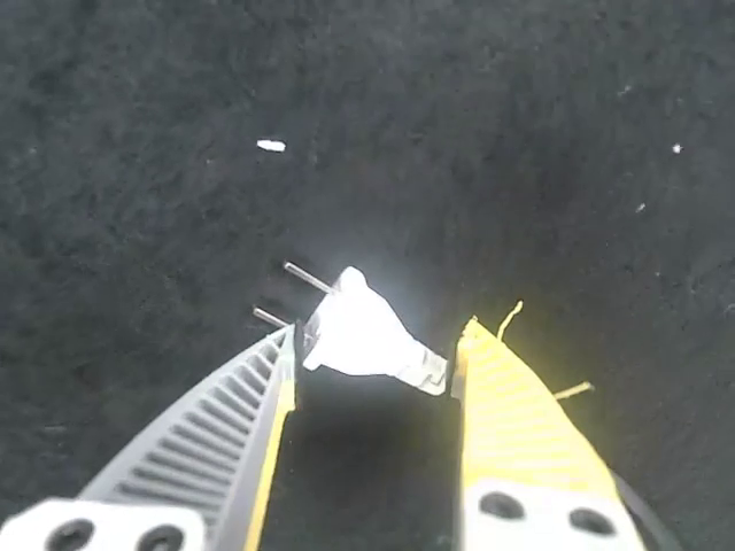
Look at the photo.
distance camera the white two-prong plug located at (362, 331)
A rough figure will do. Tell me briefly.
Approximately 12 centimeters.
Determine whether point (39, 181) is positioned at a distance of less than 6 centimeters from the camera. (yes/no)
no
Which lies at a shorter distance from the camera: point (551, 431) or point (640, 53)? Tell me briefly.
The nearer one is point (551, 431).
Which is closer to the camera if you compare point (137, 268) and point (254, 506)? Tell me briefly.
Point (254, 506) is closer to the camera.
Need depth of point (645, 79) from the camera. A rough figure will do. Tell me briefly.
Somewhere near 12 centimeters.
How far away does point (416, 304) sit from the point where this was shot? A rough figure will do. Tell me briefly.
Somewhere near 12 centimeters.
